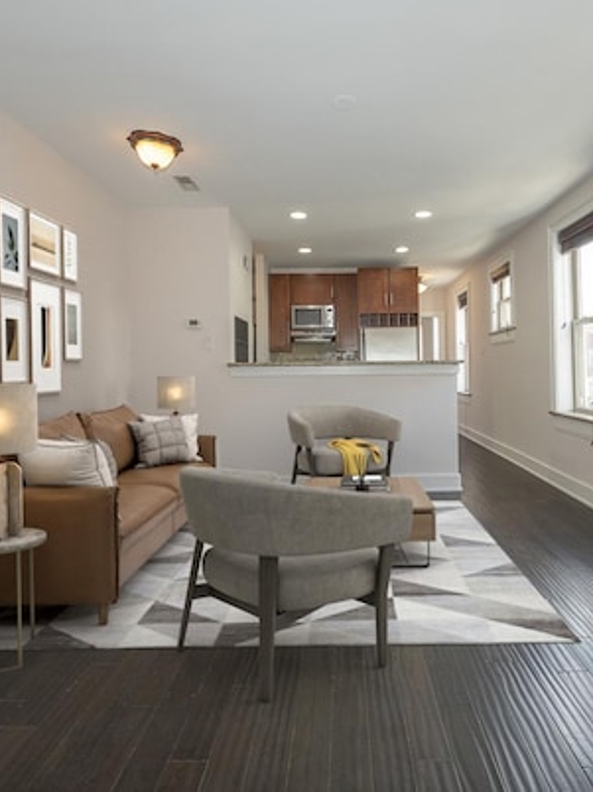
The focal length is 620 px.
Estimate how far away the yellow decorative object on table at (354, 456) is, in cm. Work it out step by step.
Edges: (333, 448), (380, 448)
Actual size ≈ 31.3 cm
Size in pixels = 380 − 333 = 47 px
Distance = focal length × actual size / size in pixels = 620 × 31.3 / 47 = 412.9 cm
